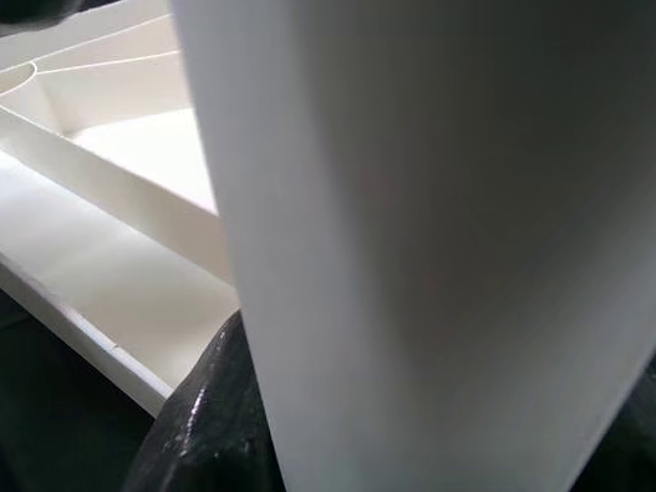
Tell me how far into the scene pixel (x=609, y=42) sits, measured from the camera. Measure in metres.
0.041 m.
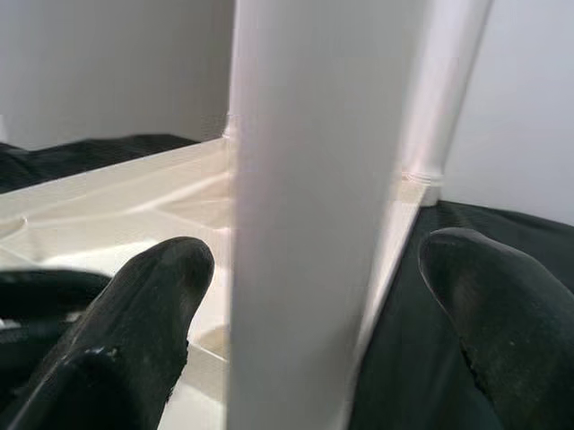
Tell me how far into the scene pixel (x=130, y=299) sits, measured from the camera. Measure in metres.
0.065 m.
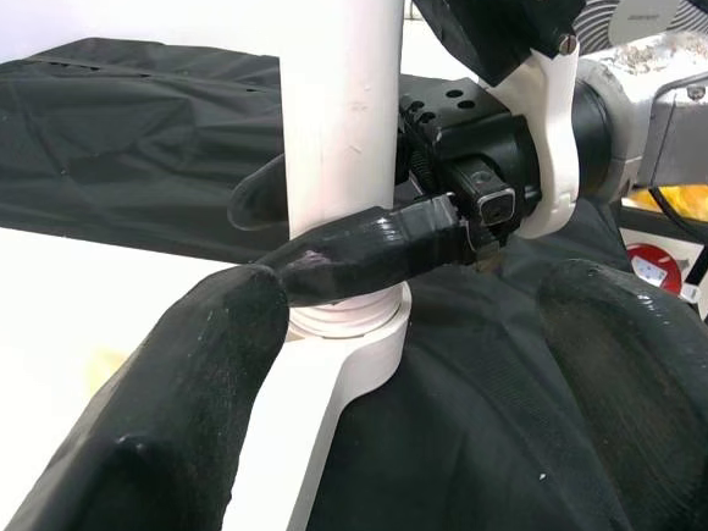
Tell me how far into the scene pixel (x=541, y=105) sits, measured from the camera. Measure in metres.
0.152 m.
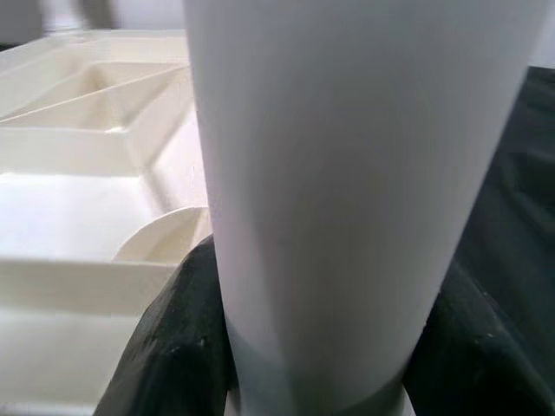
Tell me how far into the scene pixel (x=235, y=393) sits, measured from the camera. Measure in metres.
0.066 m.
